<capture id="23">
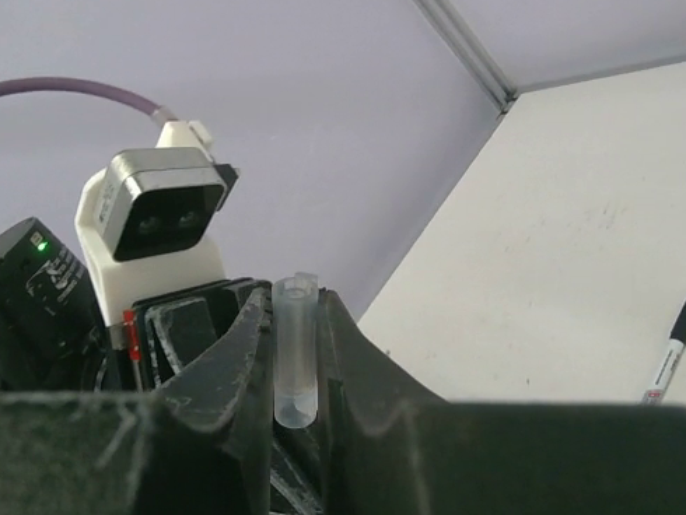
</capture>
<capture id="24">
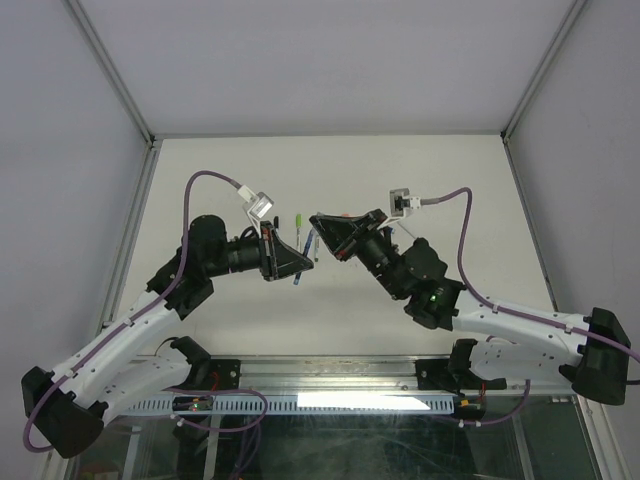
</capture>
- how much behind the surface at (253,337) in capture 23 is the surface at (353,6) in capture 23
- Around 68.0 cm
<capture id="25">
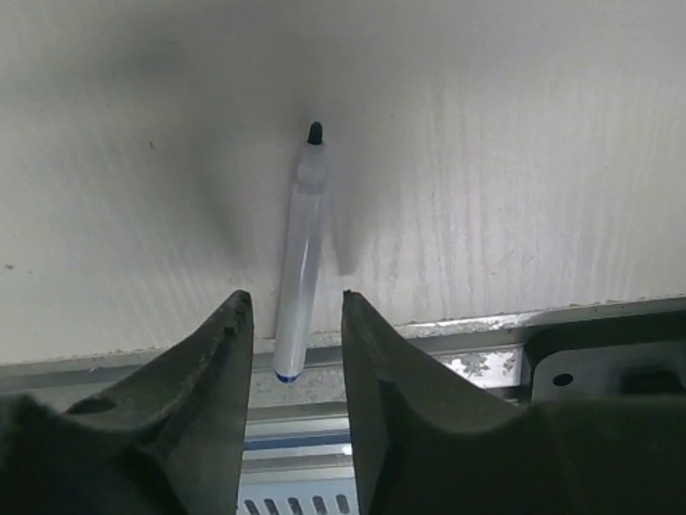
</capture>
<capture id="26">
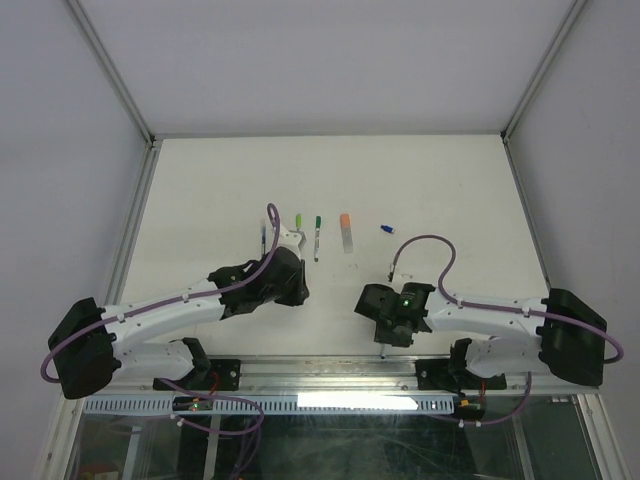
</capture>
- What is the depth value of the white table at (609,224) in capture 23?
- Around 56.6 cm
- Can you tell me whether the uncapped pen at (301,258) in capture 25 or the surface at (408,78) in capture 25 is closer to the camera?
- The surface at (408,78) in capture 25
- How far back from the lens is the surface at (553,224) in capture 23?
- Around 62.3 cm
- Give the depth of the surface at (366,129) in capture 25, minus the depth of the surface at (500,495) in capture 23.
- 9.7 cm
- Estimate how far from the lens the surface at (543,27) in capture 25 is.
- Around 11.6 cm
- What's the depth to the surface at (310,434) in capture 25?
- Around 21.3 cm
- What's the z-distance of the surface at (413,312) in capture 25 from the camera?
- Around 16.8 cm
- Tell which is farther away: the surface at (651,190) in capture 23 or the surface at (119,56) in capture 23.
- The surface at (119,56) in capture 23
